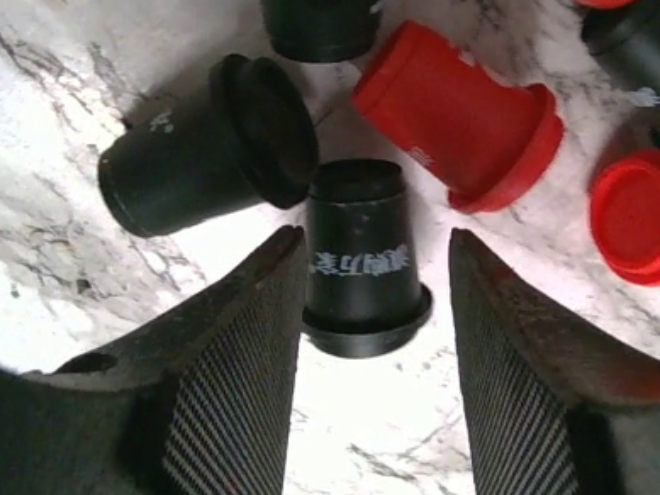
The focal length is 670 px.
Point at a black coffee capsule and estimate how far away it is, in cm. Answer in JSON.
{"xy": [231, 148], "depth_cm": 13.2}
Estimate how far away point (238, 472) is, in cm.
7.8
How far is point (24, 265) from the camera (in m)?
0.172
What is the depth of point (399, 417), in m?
0.217
